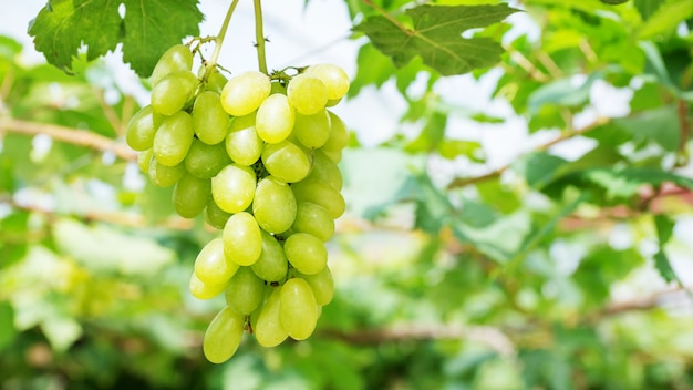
Please work out how wide the grape at column 298, row 308 is. Use millimetres. No need to be exact. Number only. -> 18
Longest visible extent of the grape at column 298, row 308 (millimetres)? No need to be exact. Number only. -> 29
Could you estimate how far the grape at column 298, row 308 is from the camera (millimetres)? No need to be exact. Number only. -> 456
